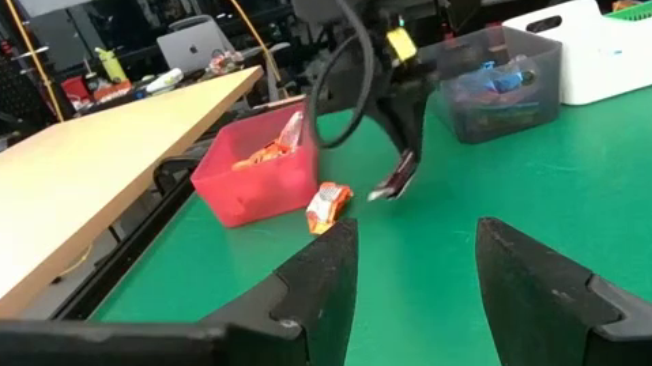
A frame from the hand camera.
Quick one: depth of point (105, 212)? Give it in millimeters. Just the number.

622

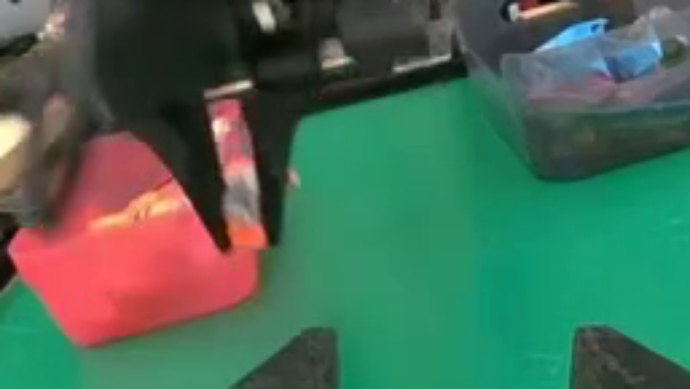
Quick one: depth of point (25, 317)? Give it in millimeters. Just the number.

541

